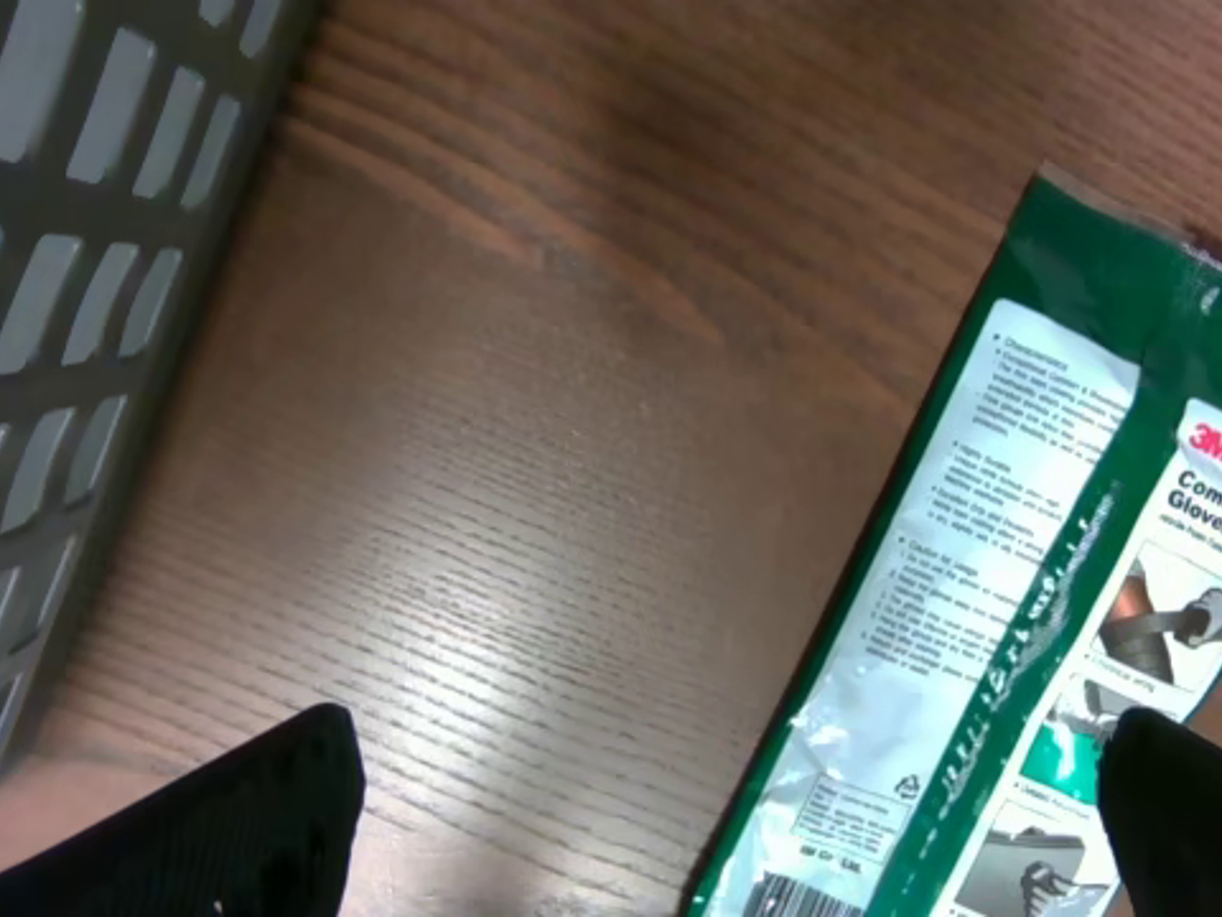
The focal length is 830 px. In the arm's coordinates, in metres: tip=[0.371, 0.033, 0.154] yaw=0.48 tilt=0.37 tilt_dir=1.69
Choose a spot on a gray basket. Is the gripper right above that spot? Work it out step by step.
Gray basket: at (87, 103)
Spot straight below the gripper: (648, 513)
Gap right in the picture ≈ -0.097 m
Gap up in the picture ≈ 0.087 m
Picture right, in the arm's axes = (cos(yaw), sin(yaw)) = (cos(0.48), sin(0.48)) = (0.887, 0.462)
Picture up, in the arm's axes = (-sin(yaw), cos(yaw)) = (-0.462, 0.887)
Move = gap right * picture right + gap up * picture up = -0.097 * (0.887, 0.462) + 0.087 * (-0.462, 0.887) = (-0.126, 0.032) m
Goal = tip + move = (0.371, 0.033) + (-0.126, 0.032) = (0.245, 0.065) m
Distance to move = sqrt((-0.126)^2 + 0.032^2) = 0.130 m
Lined up (within 0.02 m)? 0.130 >= 0.02, so no
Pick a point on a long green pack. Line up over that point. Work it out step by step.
Long green pack: at (1139, 429)
Spot straight below the gripper: (648, 513)
Gap right in the picture ≈ 0.149 m
Gap up in the picture ≈ 0.027 m
Picture right, in the arm's axes = (cos(yaw), sin(yaw)) = (cos(0.48), sin(0.48)) = (0.887, 0.462)
Picture up, in the arm's axes = (-sin(yaw), cos(yaw)) = (-0.462, 0.887)
Move = gap right * picture right + gap up * picture up = 0.149 * (0.887, 0.462) + 0.027 * (-0.462, 0.887) = (0.120, 0.093) m
Goal = tip + move = (0.371, 0.033) + (0.120, 0.093) = (0.491, 0.126) m
Distance to move = sqrt(0.120^2 + 0.093^2) = 0.152 m
Lined up before moving (within 0.02 m)? 0.152 >= 0.02, so no
